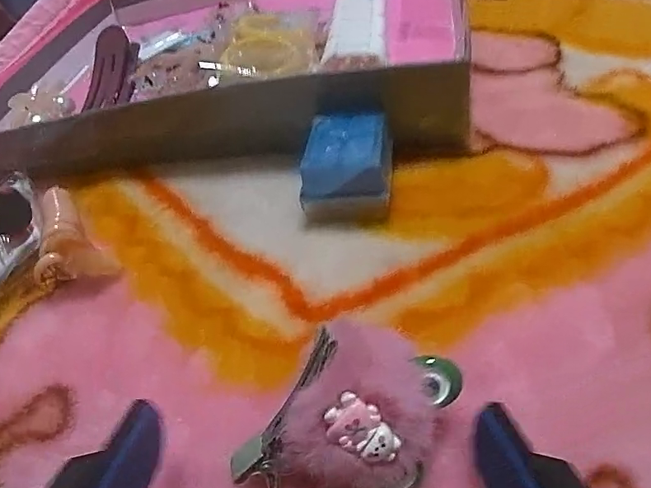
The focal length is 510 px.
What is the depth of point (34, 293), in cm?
19.1
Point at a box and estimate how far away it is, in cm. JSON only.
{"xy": [411, 16], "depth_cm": 28.8}
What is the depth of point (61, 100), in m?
0.281
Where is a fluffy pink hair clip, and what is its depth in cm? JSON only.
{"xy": [356, 424], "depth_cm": 10.2}
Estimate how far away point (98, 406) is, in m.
0.150
